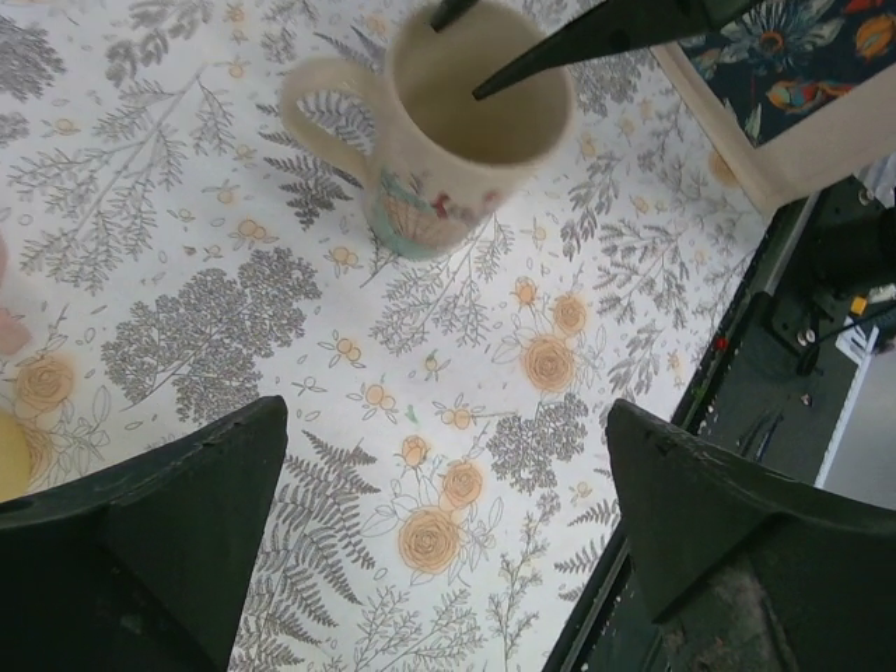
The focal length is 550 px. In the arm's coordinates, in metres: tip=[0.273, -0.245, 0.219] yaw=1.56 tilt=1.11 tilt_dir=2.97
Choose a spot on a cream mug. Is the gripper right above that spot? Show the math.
Cream mug: at (450, 157)
Spot straight below the gripper: (345, 438)
Gap right in the image ≈ 0.021 m
Gap up in the image ≈ 0.115 m
Image right, in the arm's axes = (cos(yaw), sin(yaw)) = (cos(1.56), sin(1.56)) = (0.011, 1.000)
Image up, in the arm's axes = (-sin(yaw), cos(yaw)) = (-1.000, 0.011)
Move = gap right × image right + gap up × image up = 0.021 × (0.011, 1.000) + 0.115 × (-1.000, 0.011) = (-0.115, 0.022) m
Goal = tip + move = (0.273, -0.245) + (-0.115, 0.022) = (0.158, -0.223) m
Length of the move = √((-0.115)² + 0.022²) = 0.117 m
Lined up (within 0.02 m)? 0.117 ≥ 0.02, so no
